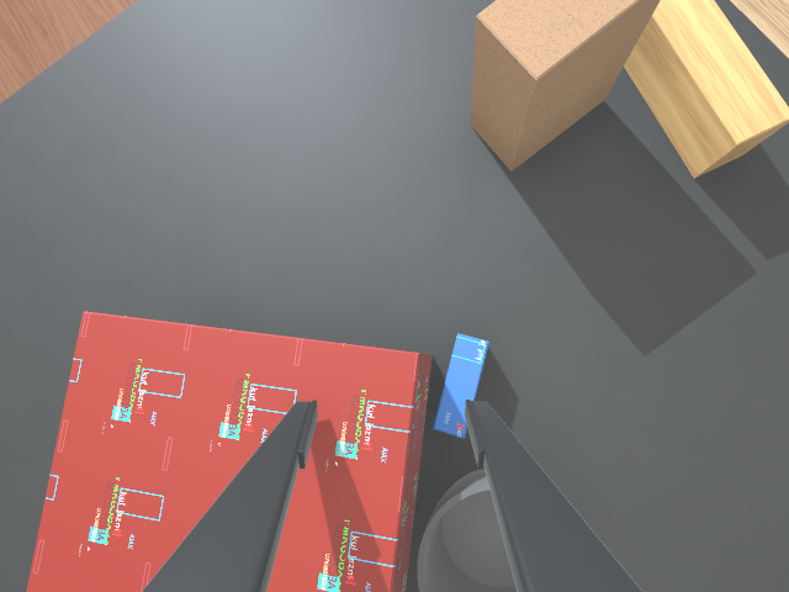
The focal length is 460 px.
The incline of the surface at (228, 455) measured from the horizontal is 0 degrees.
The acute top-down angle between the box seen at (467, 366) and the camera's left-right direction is 74 degrees.
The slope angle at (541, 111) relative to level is 90 degrees.
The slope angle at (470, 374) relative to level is 0 degrees.
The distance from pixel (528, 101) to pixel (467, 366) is 133 mm.
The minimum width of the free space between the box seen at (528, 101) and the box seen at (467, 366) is 106 mm.
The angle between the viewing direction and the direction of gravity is 11 degrees.
